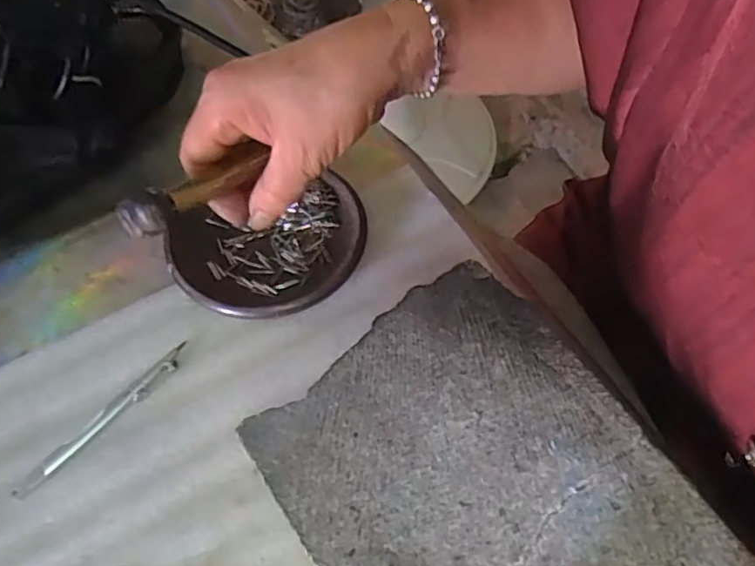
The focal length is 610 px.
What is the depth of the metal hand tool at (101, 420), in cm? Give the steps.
Edges: (14, 494), (187, 345)
True size parallel to the image plane ≈ 12.0 cm
Size in pixels = √((187 - 14)² + (494 - 345)²) = 228 px
Depth = focal length · true size / size in pixels = 610 · 12.0 / 228 = 32.1 cm
